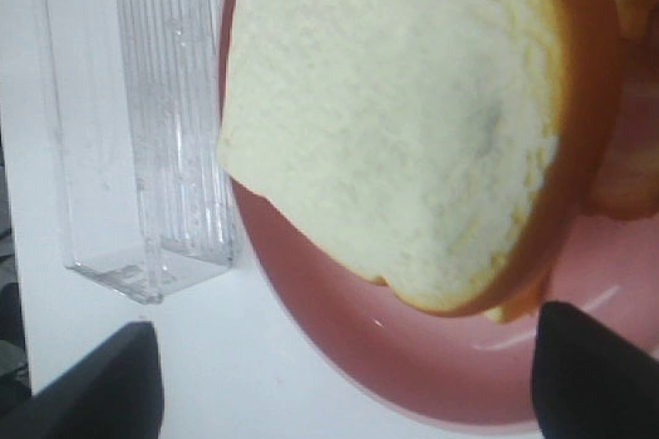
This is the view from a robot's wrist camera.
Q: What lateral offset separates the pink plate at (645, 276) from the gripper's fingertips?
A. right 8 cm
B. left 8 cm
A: A
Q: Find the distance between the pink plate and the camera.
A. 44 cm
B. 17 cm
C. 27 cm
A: B
